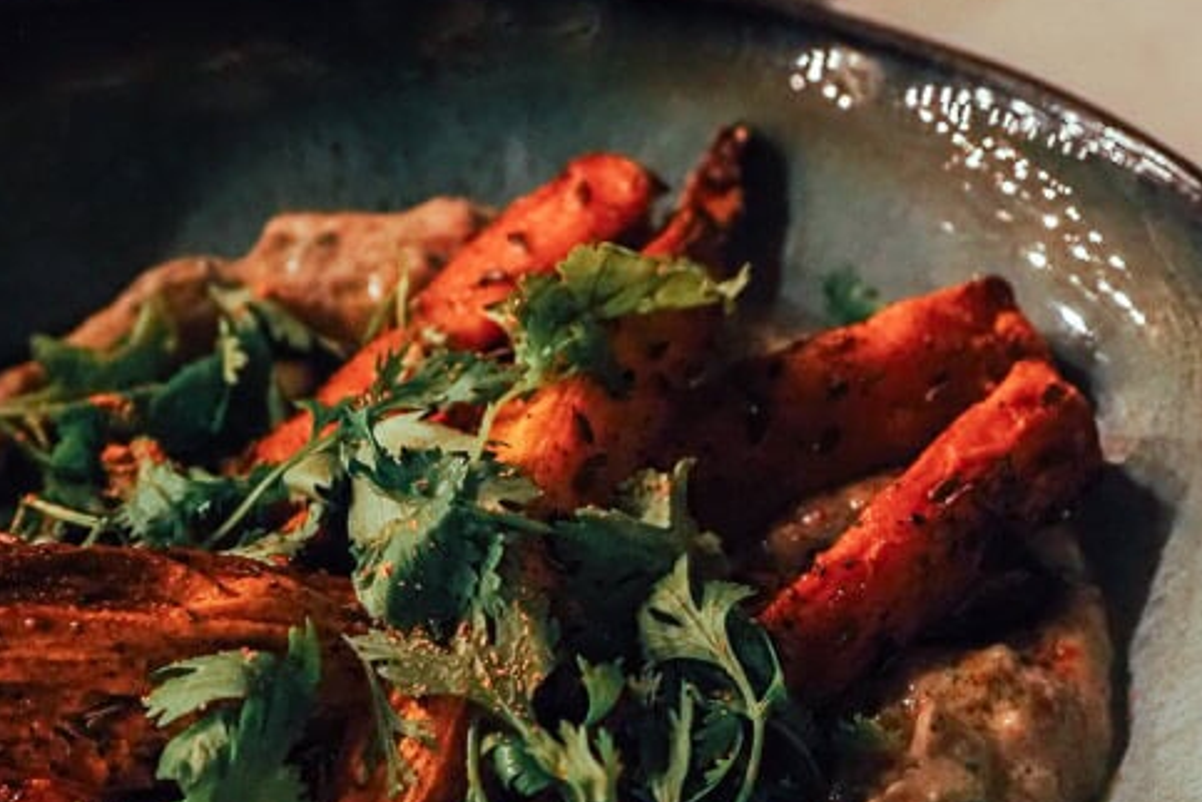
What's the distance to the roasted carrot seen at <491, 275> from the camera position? 37.4 centimeters
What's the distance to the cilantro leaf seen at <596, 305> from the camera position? 34.7 centimeters
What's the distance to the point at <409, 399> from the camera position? 34.5 centimeters
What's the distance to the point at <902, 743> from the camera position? 33.8 centimeters
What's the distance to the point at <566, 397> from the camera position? 34.6 centimeters
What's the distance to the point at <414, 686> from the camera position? 32.5 centimeters
